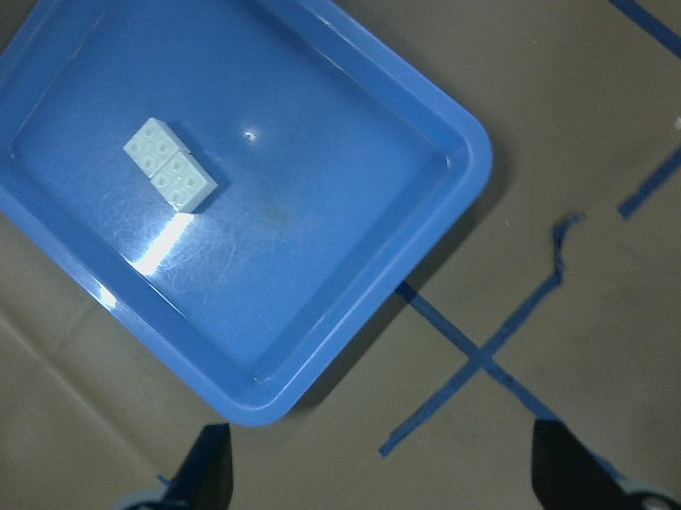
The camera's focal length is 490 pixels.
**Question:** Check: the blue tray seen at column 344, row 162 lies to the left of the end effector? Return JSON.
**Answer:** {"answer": true}

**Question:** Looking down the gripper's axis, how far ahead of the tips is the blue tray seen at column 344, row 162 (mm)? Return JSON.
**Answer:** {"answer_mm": 206}

